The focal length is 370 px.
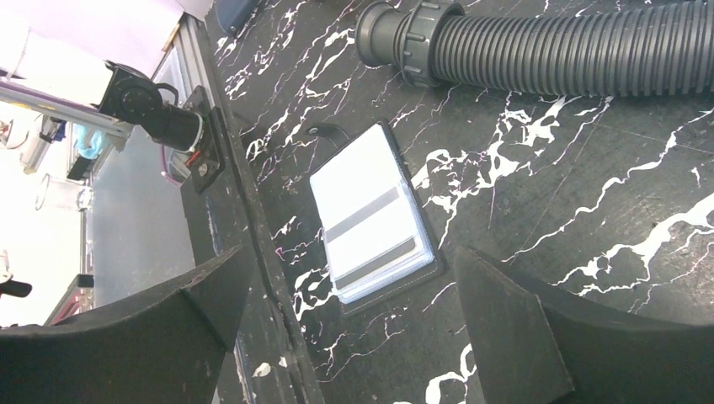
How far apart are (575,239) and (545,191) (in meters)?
0.036

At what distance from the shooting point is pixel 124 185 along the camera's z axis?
76.3cm

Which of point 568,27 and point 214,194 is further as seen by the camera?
point 214,194

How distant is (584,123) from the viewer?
23.5cm

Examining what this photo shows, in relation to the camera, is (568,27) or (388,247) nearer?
(568,27)

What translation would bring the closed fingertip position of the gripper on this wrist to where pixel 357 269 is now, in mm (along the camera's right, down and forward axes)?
(2, 35, 158)

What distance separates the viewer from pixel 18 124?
1109 mm

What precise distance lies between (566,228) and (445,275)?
3.48 inches

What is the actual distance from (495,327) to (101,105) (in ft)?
1.728

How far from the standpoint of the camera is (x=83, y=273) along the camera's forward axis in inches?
32.15

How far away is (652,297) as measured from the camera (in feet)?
0.646

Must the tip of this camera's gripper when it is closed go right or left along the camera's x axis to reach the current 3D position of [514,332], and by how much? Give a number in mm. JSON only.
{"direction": "right", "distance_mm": 43}

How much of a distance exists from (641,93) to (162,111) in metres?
0.529

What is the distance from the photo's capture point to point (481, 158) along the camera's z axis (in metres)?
0.276

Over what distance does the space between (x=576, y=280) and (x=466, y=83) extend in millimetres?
170

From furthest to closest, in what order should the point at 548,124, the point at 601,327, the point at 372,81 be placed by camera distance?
1. the point at 372,81
2. the point at 548,124
3. the point at 601,327

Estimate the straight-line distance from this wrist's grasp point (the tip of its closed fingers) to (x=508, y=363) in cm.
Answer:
7.1

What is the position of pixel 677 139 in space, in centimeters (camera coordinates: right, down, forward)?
(18.1, -3.8, 20.4)

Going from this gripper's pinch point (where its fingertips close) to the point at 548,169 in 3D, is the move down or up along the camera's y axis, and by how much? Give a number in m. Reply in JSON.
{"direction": "up", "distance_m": 0.043}

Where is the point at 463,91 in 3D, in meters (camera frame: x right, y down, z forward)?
(0.086, -0.093, 0.297)

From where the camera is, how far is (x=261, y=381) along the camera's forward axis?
1.256 ft

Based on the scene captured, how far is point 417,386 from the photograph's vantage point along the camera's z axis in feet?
0.890

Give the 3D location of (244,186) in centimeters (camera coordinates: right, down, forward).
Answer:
(-14.7, -2.5, 47.4)

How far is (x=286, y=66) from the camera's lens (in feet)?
1.531

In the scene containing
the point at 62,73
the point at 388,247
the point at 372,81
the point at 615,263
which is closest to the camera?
the point at 615,263

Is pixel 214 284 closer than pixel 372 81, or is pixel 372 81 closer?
pixel 214 284

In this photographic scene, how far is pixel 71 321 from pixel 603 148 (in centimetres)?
26.7
